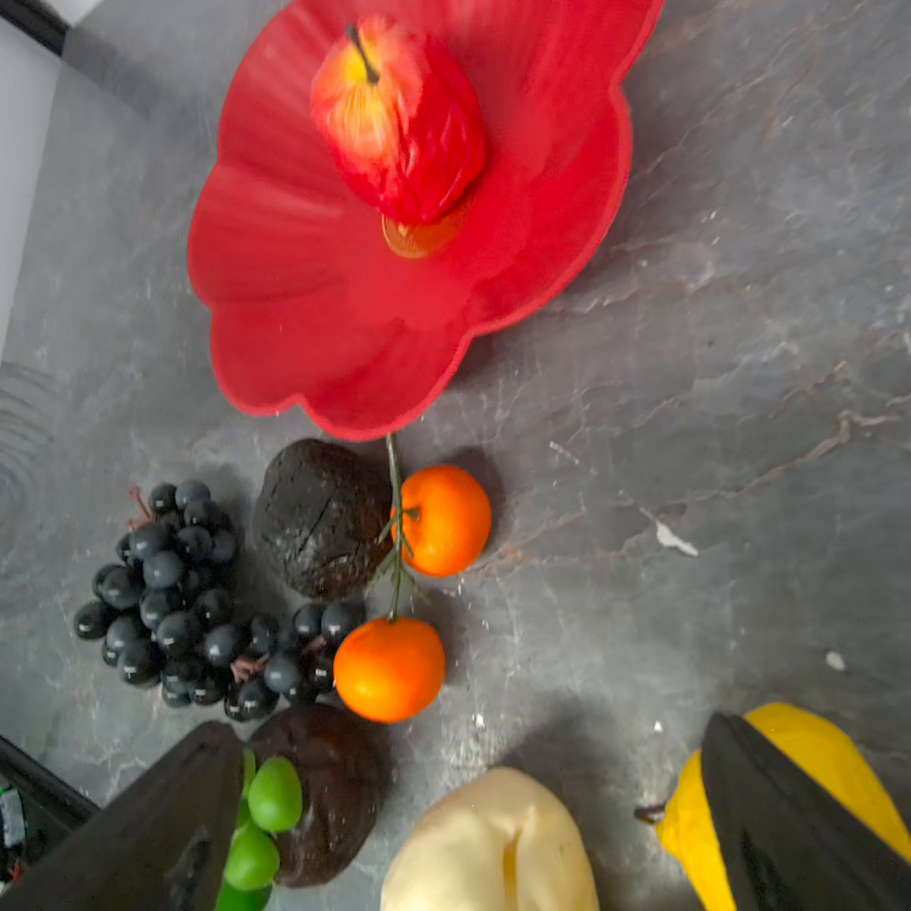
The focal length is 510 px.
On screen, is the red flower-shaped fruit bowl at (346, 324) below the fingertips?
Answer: no
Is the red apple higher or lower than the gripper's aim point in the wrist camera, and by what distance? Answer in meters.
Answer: up: 0.110 metres
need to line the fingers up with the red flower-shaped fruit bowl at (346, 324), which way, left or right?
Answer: left
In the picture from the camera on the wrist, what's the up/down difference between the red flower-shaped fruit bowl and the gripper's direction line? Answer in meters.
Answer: up: 0.021 metres
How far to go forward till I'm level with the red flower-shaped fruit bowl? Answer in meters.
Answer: about 0.214 metres
